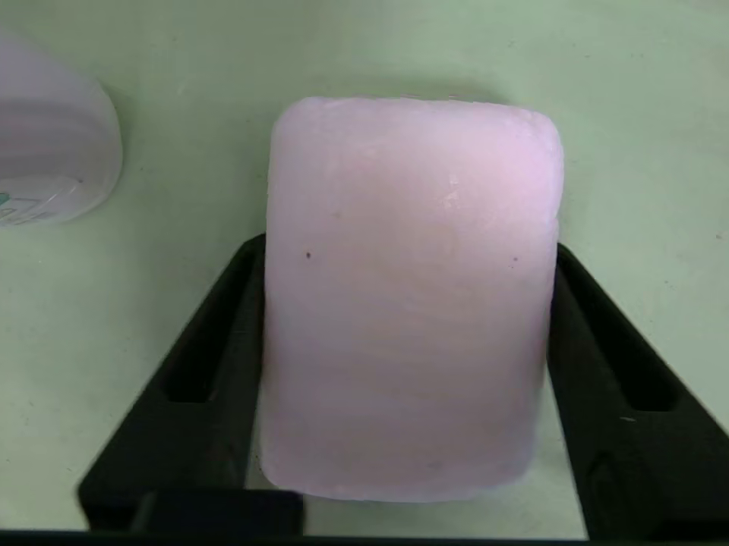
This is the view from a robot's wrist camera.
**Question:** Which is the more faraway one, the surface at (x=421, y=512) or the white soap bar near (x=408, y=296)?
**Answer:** the surface at (x=421, y=512)

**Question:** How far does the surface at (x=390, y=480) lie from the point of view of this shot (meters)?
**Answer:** 0.106 meters from the camera.

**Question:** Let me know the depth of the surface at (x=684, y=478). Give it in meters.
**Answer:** Maybe 0.072 meters.

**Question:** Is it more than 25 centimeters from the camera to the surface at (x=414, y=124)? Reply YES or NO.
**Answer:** NO.

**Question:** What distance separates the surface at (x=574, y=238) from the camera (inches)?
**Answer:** About 4.8 inches.

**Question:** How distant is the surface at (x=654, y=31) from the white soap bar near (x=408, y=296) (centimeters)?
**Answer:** I get 8.5 centimeters.

